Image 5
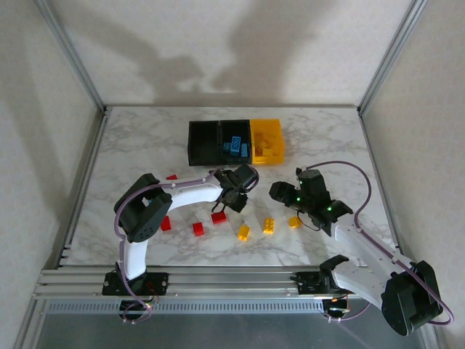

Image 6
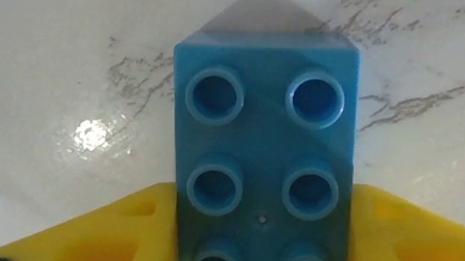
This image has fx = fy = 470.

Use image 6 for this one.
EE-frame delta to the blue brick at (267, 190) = right: 0.1 centimeters, up: 1.3 centimeters and back: 0.7 centimeters
